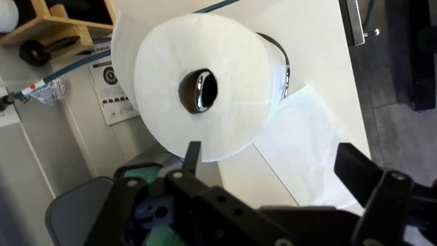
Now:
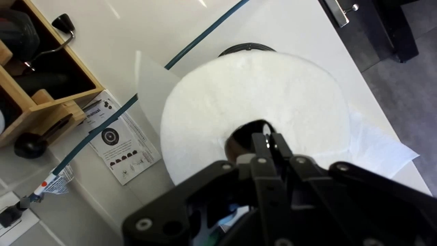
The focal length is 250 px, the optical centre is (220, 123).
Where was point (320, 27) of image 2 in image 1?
[334, 36]
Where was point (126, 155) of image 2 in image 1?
[119, 98]
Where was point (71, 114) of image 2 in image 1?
[78, 37]
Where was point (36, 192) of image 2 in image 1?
[23, 91]
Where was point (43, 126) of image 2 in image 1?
[51, 39]
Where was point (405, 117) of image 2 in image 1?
[400, 165]
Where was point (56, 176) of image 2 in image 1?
[45, 84]
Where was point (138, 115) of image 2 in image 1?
hidden
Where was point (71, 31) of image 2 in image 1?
out of view
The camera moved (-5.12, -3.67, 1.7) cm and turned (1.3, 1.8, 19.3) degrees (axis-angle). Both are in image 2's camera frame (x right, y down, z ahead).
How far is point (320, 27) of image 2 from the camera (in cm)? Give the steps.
In image 1: (334, 36)
Lens distortion: small
With the camera's turn undone = (334, 36) rotated by (-1.3, -1.8, -19.3) degrees = (291, 12)
Parallax in x = 291 - 320 = -29 px
Pixels from centre = 291 - 220 = 71 px
Depth = (focal length × move right - pixels from centre × move ahead) / parallax = (250 × (-5.12) - 71 × 1.7) / (-29) = (-1280 - 120.7) / (-29) = -1400.7 / (-29) = 48.3 cm
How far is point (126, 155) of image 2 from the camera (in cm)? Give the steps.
In image 1: (119, 98)
Lens distortion: small
With the camera's turn undone = (119, 98) rotated by (-1.3, -1.8, -19.3) degrees = (108, 140)
Parallax in x = 108 - 126 = -18 px
Pixels from centre = 108 - 220 = -112 px
Depth = (focal length × move right - pixels from centre × move ahead) / parallax = (250 × (-5.12) - (-112) × 1.7) / (-18) = (-1280 - (-190.4)) / (-18) = -1089.6 / (-18) = 60.5 cm
